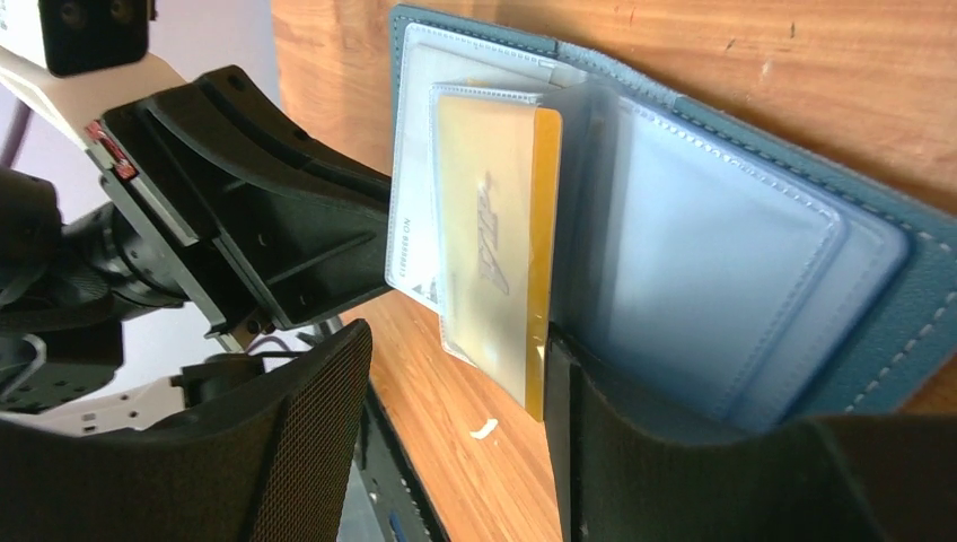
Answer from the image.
measured fingertip distance to the yellow card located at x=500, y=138: 6.0 centimetres
gripper tip distance to the wallet located at x=755, y=271: 8.7 centimetres
